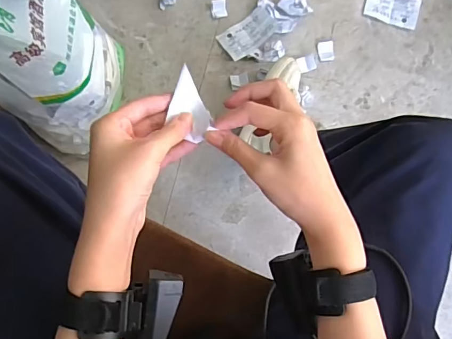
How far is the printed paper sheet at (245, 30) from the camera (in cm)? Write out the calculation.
Endpoints: (225, 52), (274, 17)
Real size ≈ 13.6 cm
Size in the image = √((274 − 225)² + (52 − 17)²) = 60 px
Focal length ≈ 430 px
Depth = focal length × real size / size in the image = 430 × 13.6 / 60 = 97.5 cm
